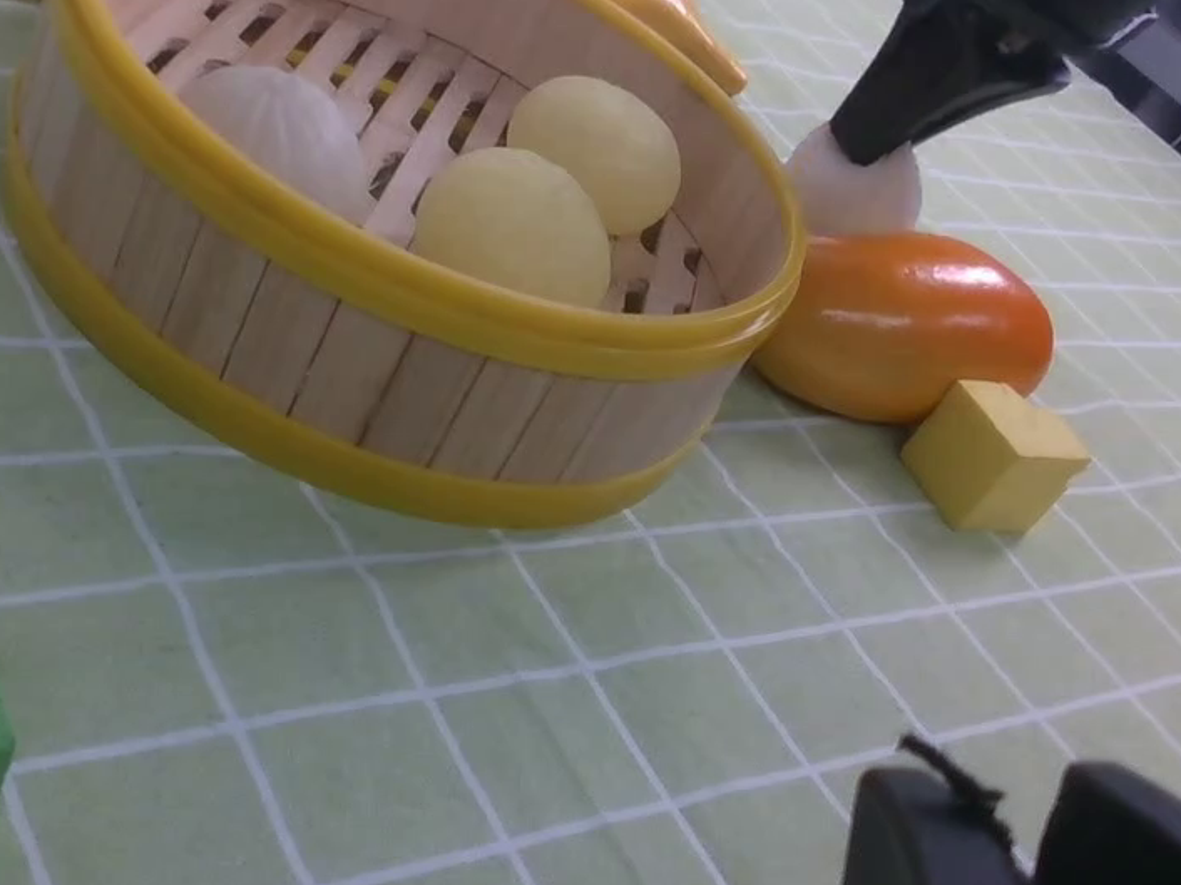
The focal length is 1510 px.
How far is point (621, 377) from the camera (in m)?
0.36
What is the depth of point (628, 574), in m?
0.39
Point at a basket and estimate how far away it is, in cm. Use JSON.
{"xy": [469, 404], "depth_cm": 35.0}
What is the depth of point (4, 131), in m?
0.40
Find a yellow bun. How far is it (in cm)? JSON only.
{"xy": [507, 219], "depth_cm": 37.7}
